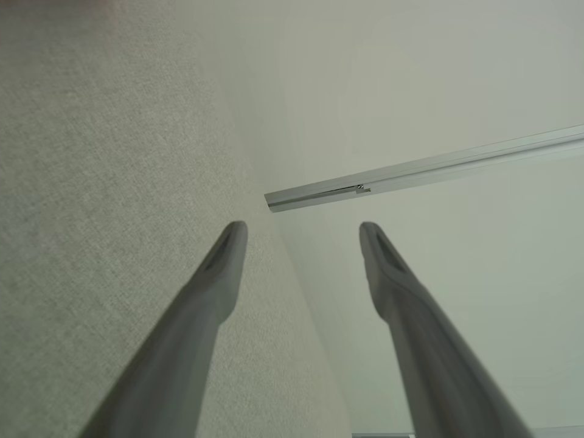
- Tell me the distance from the camera to pixel (256, 300).
- 0.321 meters from the camera.
- which is deeper pixel (389, 405) or pixel (517, 315)
- Pixel (389, 405), it's more distant.
- Work out how far pixel (62, 248) is from the camera's viewpoint.
- Somewhere near 0.150 meters.
- Please compare pixel (126, 333) and pixel (311, 207) and say which is nearer to the camera.
- The nearer one is pixel (126, 333).
- Is pixel (339, 183) less than 0.3 meters from the camera? True or false?
- False
- I'm wondering how far pixel (311, 207) is from pixel (126, 333).
- Somewhere around 0.616 meters.
- Distance between pixel (517, 315) and pixel (339, 183) please
- roughly 0.668 meters
